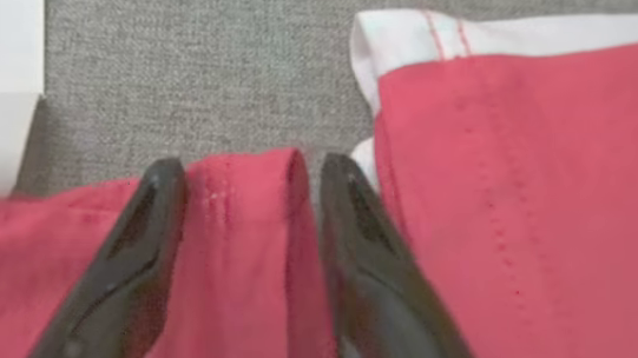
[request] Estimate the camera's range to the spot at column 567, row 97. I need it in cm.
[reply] 10
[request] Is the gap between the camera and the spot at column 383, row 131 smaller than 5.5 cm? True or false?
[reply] false
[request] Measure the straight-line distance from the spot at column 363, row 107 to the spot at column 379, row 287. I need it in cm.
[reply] 4
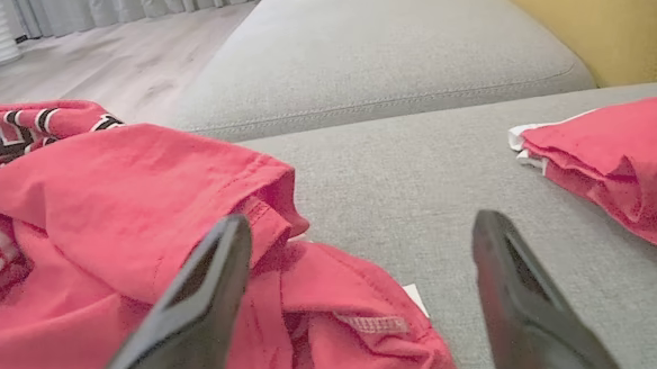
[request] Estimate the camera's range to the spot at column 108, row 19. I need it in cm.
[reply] 381
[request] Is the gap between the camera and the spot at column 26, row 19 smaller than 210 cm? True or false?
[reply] false
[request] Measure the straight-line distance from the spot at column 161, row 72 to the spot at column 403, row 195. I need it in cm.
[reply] 221
